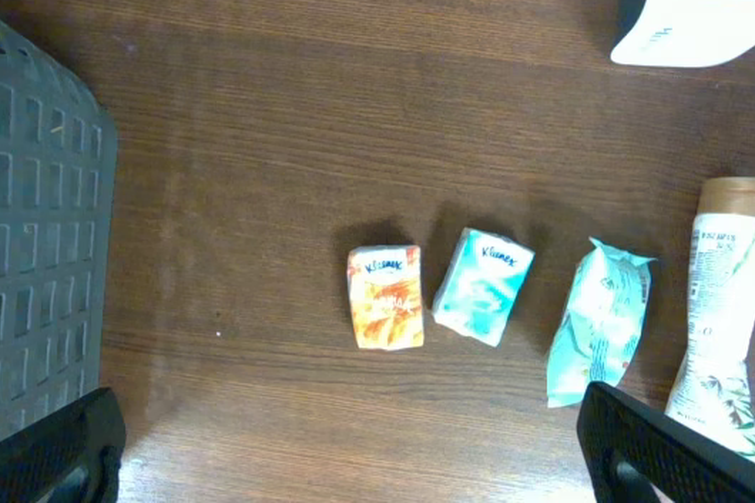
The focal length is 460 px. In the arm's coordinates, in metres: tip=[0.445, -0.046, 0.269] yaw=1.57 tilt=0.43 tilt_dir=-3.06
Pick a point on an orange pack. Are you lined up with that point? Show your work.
Orange pack: at (383, 267)
Where the gripper would land: (366, 284)
Gap right in the picture: about 0.013 m
Gap up in the picture: about 0.014 m
Picture right, in the arm's axes = (cos(yaw), sin(yaw)) = (cos(1.57), sin(1.57)) = (0.001, 1.000)
Picture up, in the arm's axes = (-sin(yaw), cos(yaw)) = (-1.000, 0.001)
Move = gap right * picture right + gap up * picture up = 0.013 * (0.001, 1.000) + 0.014 * (-1.000, 0.001) = (-0.014, 0.013) m
New position = tip + move = (0.445, -0.046) + (-0.014, 0.013) = (0.431, -0.033) m
Length of the move = sqrt((-0.014)^2 + 0.013^2) = 0.019 m
Lined up (within 0.02 m)? 0.019 < 0.02, so yes
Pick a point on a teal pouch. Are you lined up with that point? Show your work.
Teal pouch: at (599, 334)
Where the gripper would land: (366, 284)
Gap right in the picture: about 0.165 m
Gap up in the picture: about -0.030 m
Picture right, in the arm's axes = (cos(yaw), sin(yaw)) = (cos(1.57), sin(1.57)) = (0.001, 1.000)
Picture up, in the arm's axes = (-sin(yaw), cos(yaw)) = (-1.000, 0.001)
Move = gap right * picture right + gap up * picture up = 0.165 * (0.001, 1.000) + (-0.030) * (-1.000, 0.001) = (0.030, 0.165) m
New position = tip + move = (0.445, -0.046) + (0.030, 0.165) = (0.475, 0.119) m
Length of the move = sqrt(0.030^2 + 0.165^2) = 0.168 m
Lined up (within 0.02 m)? 0.168 >= 0.02, so no
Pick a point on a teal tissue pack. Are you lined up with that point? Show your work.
Teal tissue pack: at (490, 261)
Where the gripper would land: (366, 284)
Gap right in the picture: about 0.091 m
Gap up in the picture: about 0.019 m
Picture right, in the arm's axes = (cos(yaw), sin(yaw)) = (cos(1.57), sin(1.57)) = (0.001, 1.000)
Picture up, in the arm's axes = (-sin(yaw), cos(yaw)) = (-1.000, 0.001)
Move = gap right * picture right + gap up * picture up = 0.091 * (0.001, 1.000) + 0.019 * (-1.000, 0.001) = (-0.019, 0.091) m
New position = tip + move = (0.445, -0.046) + (-0.019, 0.091) = (0.426, 0.045) m
Length of the move = sqrt((-0.019)^2 + 0.091^2) = 0.093 m
Lined up (within 0.02 m)? 0.093 >= 0.02, so no
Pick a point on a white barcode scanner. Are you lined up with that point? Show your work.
White barcode scanner: at (687, 27)
Where the gripper would land: (366, 284)
Gap right in the picture: about 0.210 m
Gap up in the picture: about 0.176 m
Picture right, in the arm's axes = (cos(yaw), sin(yaw)) = (cos(1.57), sin(1.57)) = (0.001, 1.000)
Picture up, in the arm's axes = (-sin(yaw), cos(yaw)) = (-1.000, 0.001)
Move = gap right * picture right + gap up * picture up = 0.210 * (0.001, 1.000) + 0.176 * (-1.000, 0.001) = (-0.176, 0.210) m
New position = tip + move = (0.445, -0.046) + (-0.176, 0.210) = (0.269, 0.164) m
Length of the move = sqrt((-0.176)^2 + 0.210^2) = 0.274 m
Lined up (within 0.02 m)? 0.274 >= 0.02, so no
